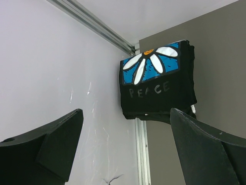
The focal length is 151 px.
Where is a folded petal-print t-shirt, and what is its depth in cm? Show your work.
Position in the image: (157, 84)
Endpoints: (119, 84), (193, 81)
Apparent size = √((193 − 119)² + (84 − 81)²) = 74 px
Actual size ≈ 22.9 cm
Depth = focal length × actual size ÷ apparent size = 151 × 22.9 ÷ 74 = 46.7 cm
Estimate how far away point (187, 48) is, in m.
0.40
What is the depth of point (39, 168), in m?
0.08
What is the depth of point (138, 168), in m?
0.55
